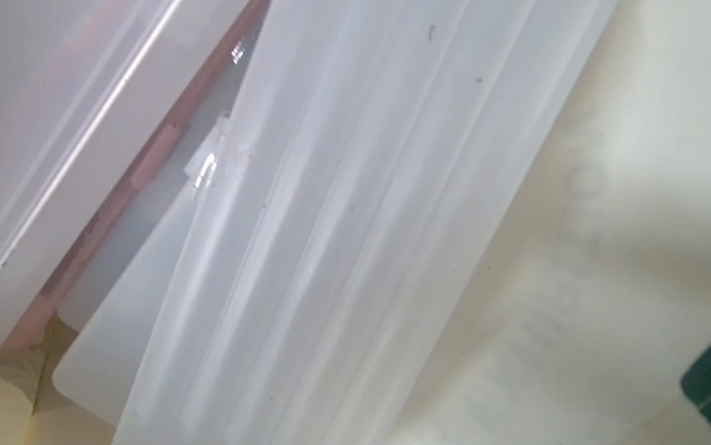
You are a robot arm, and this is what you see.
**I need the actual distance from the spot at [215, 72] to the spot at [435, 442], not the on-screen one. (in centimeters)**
12.7 centimeters.

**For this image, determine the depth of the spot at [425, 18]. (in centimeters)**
12.1 centimeters.

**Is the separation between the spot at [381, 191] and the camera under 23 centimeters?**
Yes.

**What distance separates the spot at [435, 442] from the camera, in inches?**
6.6 inches.

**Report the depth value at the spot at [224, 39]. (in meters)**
0.136 meters.

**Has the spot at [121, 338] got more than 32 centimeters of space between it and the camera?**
No.

